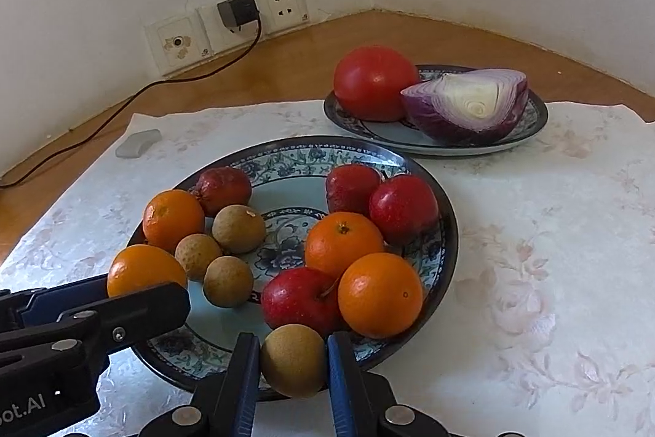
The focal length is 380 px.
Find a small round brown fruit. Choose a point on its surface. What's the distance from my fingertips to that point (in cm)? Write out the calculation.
Where the fingertips would meet: at (298, 351), depth ~ 12.9 cm
Small round brown fruit: at (293, 351), depth ~ 11.1 cm
Forward = object depth - fingertip depth = 11.1 - 12.9 = -1.8 cm
Right of the fingertips ~ -0.2 cm
Down from the fingertips ~ -0.5 cm
Distance = sqrt(forward**2 + right**2 + down**2) = sqrt((-1.8)**2 + (-0.2)**2 + (-0.5)**2) = 1.9 cm
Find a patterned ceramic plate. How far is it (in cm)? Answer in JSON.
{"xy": [286, 170], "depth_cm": 24.2}
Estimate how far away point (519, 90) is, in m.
0.18
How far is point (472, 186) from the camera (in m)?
0.21
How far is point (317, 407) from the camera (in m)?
0.14
